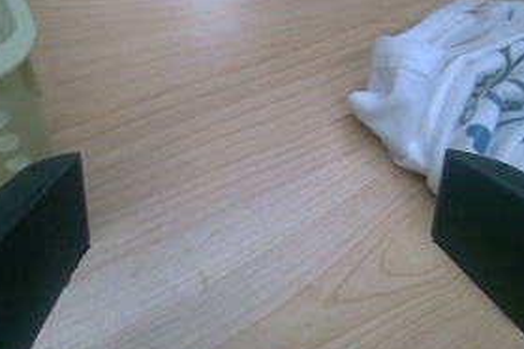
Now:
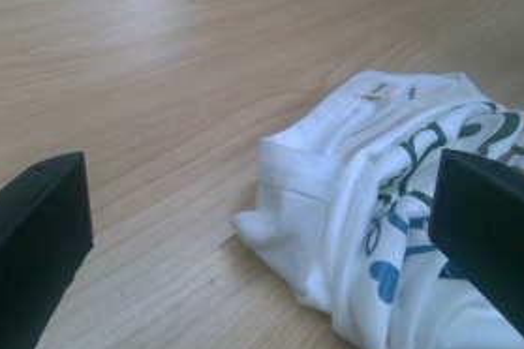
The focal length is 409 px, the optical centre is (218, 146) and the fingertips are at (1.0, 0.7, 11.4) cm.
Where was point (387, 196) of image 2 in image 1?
[481, 90]
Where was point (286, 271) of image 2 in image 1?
[391, 135]
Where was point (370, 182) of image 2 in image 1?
[469, 76]
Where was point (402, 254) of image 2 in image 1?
[495, 123]
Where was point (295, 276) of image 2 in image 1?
[399, 140]
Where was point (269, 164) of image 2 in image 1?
[384, 52]
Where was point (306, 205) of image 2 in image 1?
[416, 81]
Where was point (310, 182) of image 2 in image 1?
[421, 64]
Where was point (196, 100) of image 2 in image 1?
[312, 18]
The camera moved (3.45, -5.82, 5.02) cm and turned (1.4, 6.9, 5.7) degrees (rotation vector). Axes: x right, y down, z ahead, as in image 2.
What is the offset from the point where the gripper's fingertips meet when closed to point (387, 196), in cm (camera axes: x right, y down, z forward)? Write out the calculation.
Match in image 1: (481, 90)
Lens distortion: small
Without the rotation = (481, 90) rotated by (-1.4, -6.9, -5.7) degrees = (410, 82)
Disparity in y = 82 - 196 = -114 px
Pixels from centre = 82 - 146 = -64 px
Depth = (focal length · move down - pixels from centre · move ahead) / disparity = (409 · (-5.82) - (-64) · 5.02) / (-114) = (-2380.38 - (-321.28)) / (-114) = -2059.1 / (-114) = 18.1 cm
Right of the camera = (x - centre x) · depth / focal length = (387 - 218) · 18.1 / 409 = 7.5 cm
Down from the camera = (y - centre y) · depth / focal length = (196 - 146) · 18.1 / 409 = 2.2 cm
From the fingertips = (right, down, depth) - fingertips = (7.5, 2.2, 18.1) - (1.0, 0.7, 11.4) = (6.5, 1.5, 6.7) cm
Would the fingertips close on that exact spot? no
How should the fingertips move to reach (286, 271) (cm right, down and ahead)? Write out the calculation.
Match in image 1: (391, 135)
Lens distortion: small
Without the rotation = (391, 135) rotated by (-1.4, -6.9, -5.7) degrees = (334, 131)
Disparity in y = 131 - 271 = -140 px
Pixels from centre = 131 - 146 = -15 px
Depth = (focal length · move down - pixels from centre · move ahead) / disparity = (409 · (-5.82) - (-15) · 5.02) / (-140) = (-2380.38 - (-75.3)) / (-140) = -2305.08 / (-140) = 16.5 cm
Right of the camera = (x - centre x) · depth / focal length = (286 - 218) · 16.5 / 409 = 2.7 cm
Down from the camera = (y - centre y) · depth / focal length = (271 - 146) · 16.5 / 409 = 5.0 cm
From the fingertips = (right, down, depth) - fingertips = (2.7, 5.0, 16.5) - (1.0, 0.7, 11.4) = (1.7, 4.3, 5.1) cm
Would the fingertips close on that exact spot? no
